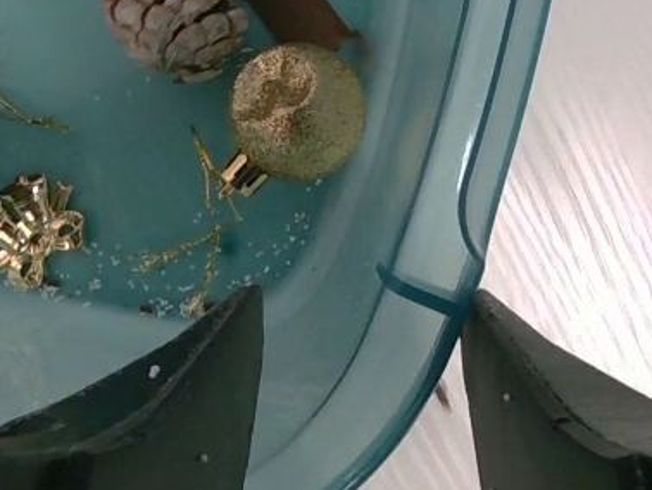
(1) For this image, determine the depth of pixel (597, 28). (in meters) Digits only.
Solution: 0.197
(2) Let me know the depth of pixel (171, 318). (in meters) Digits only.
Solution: 0.214
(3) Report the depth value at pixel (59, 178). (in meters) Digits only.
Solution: 0.213
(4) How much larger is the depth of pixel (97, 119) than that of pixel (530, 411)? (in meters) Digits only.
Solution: 0.125
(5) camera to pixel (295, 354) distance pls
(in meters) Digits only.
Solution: 0.184
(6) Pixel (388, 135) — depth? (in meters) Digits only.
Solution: 0.192
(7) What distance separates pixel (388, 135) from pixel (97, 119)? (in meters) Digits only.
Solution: 0.090
